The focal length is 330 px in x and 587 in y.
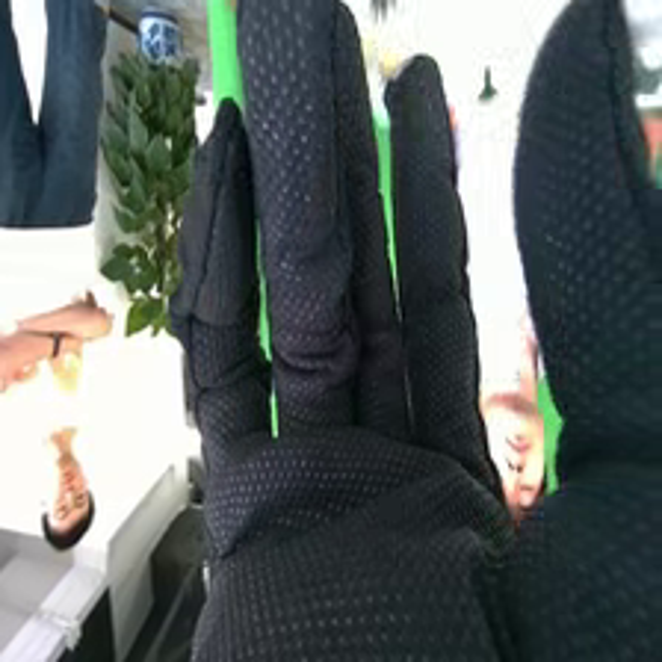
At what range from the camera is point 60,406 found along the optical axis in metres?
1.023

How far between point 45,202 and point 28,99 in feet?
0.472

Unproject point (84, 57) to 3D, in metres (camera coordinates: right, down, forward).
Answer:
(-0.682, -0.415, 0.900)

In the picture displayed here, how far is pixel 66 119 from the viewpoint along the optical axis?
88.8 centimetres

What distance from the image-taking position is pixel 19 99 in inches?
31.83

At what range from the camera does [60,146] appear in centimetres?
88.7

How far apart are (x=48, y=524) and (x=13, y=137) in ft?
2.077

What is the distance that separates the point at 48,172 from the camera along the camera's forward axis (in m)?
0.880

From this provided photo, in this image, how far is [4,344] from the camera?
34.57 inches

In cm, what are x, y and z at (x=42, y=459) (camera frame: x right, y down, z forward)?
(-88.0, 22.3, 99.8)

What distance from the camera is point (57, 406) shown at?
101.9cm

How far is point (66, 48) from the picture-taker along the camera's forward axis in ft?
2.880

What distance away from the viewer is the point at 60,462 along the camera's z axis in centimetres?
100.6

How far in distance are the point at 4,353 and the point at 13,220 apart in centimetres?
20.5

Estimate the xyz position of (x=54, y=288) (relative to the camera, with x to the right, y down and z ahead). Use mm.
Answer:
(-814, -66, 961)
